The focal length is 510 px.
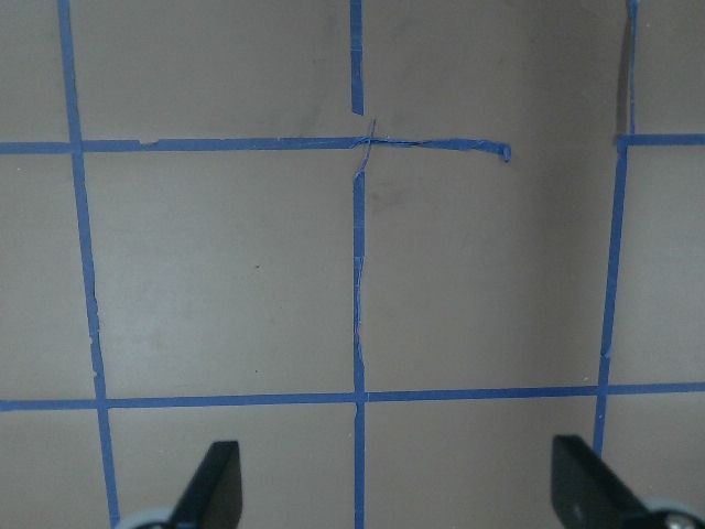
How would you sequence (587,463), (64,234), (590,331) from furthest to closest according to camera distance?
(590,331)
(64,234)
(587,463)

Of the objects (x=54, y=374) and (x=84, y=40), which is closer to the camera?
(x=84, y=40)

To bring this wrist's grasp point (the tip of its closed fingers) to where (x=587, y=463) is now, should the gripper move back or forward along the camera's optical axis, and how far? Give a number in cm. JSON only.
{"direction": "back", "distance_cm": 3.4}

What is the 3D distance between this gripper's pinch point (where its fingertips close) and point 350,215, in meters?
0.32

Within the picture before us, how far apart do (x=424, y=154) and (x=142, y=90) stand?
0.25m

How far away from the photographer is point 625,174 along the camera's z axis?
1.530 ft

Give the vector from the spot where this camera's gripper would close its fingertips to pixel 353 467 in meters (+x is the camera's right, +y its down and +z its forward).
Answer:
(-0.013, 0.143, 0.349)

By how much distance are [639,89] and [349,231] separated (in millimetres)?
287

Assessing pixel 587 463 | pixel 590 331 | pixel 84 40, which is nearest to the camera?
pixel 587 463

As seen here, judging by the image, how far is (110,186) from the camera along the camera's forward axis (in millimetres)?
452

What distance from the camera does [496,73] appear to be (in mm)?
446

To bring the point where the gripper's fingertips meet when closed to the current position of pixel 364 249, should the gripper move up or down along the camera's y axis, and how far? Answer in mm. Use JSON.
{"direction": "up", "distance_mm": 73}

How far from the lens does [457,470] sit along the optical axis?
1.688 feet

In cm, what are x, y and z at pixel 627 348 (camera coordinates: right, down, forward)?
(26.6, 8.0, 49.8)

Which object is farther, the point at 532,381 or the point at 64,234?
the point at 532,381

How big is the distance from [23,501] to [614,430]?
1.948 feet

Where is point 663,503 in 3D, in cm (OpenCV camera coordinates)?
(32.3, 24.7, 53.0)

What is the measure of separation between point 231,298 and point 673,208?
418 mm

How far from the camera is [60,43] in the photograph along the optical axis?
0.43m

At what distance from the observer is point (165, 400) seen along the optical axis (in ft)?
1.61

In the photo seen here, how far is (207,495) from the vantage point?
11.6 cm

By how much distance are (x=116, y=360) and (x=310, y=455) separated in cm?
20.7

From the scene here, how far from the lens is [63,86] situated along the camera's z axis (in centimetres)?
43.5

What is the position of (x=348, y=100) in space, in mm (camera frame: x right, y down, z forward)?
(-5, -144, 446)

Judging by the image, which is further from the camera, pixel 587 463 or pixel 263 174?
pixel 263 174

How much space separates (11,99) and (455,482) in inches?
21.34

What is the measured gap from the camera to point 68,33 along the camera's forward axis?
16.84 inches
